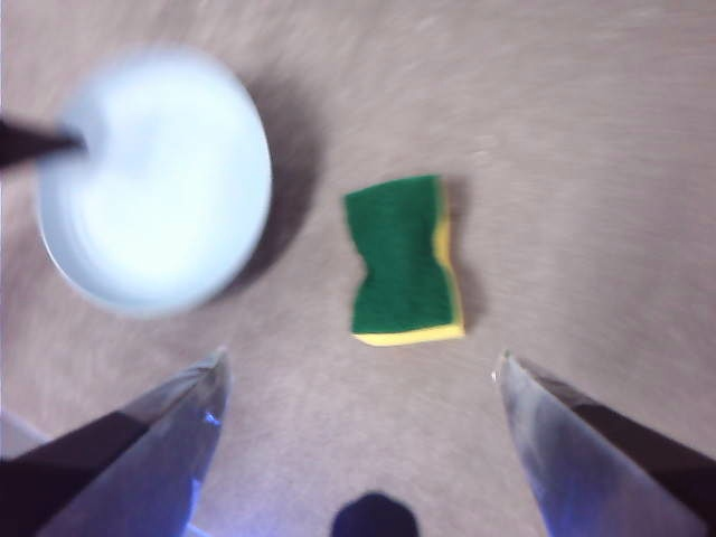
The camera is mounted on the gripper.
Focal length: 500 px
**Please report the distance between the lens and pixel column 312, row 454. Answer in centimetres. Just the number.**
33.4

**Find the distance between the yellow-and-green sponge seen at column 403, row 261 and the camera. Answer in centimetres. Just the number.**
31.0

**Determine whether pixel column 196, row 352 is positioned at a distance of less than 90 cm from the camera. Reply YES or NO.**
YES

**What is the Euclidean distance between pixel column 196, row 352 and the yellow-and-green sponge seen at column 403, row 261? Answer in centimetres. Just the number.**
18.8

